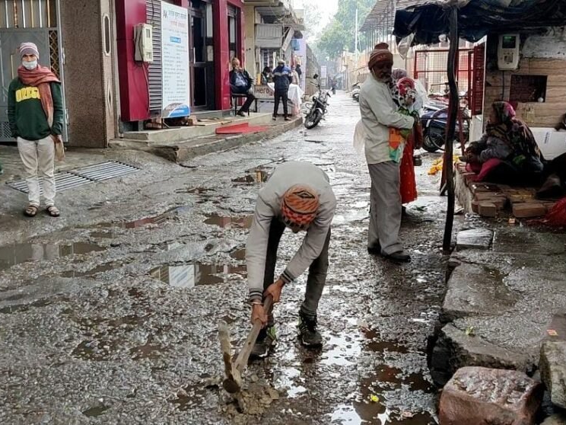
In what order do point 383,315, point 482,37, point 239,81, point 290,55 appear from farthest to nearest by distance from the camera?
point 290,55 → point 239,81 → point 482,37 → point 383,315

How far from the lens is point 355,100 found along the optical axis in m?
37.1

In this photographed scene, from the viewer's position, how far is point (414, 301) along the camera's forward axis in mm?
4710

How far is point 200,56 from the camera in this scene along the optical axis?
1702 centimetres

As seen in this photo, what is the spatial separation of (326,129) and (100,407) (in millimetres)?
16879

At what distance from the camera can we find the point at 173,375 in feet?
11.5

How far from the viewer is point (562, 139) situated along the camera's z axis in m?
8.21

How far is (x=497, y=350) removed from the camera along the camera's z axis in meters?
3.29

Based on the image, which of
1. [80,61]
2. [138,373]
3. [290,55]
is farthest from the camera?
[290,55]

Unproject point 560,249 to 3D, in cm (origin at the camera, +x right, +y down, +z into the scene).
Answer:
(207, 28, 510)

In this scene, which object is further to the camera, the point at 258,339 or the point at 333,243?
the point at 333,243

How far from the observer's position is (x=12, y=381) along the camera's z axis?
3.40m

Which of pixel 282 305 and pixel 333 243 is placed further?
pixel 333 243

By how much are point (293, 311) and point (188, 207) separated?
357 centimetres

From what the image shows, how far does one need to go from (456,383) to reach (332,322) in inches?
55.9

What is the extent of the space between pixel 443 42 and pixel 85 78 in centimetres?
550

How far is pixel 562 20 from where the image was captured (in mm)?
7147

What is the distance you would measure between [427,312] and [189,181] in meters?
5.80

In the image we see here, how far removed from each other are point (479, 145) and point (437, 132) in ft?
19.9

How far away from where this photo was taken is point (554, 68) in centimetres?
851

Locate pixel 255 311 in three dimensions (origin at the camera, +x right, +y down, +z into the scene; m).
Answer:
(-0.14, 0.48, 3.27)

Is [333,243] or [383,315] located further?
[333,243]

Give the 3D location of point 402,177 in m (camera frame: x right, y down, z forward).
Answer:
(1.18, -0.34, 6.69)
